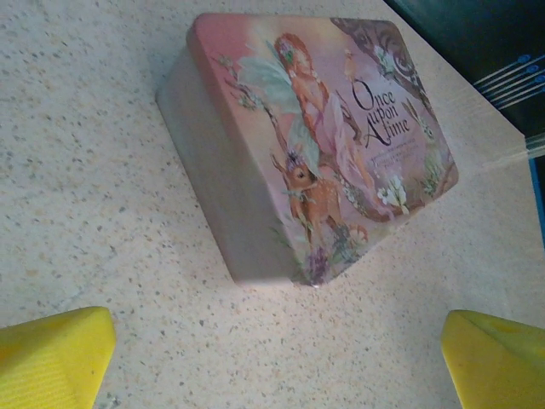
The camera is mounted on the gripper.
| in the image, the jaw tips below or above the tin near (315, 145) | below |
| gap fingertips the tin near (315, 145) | 5.9 in |
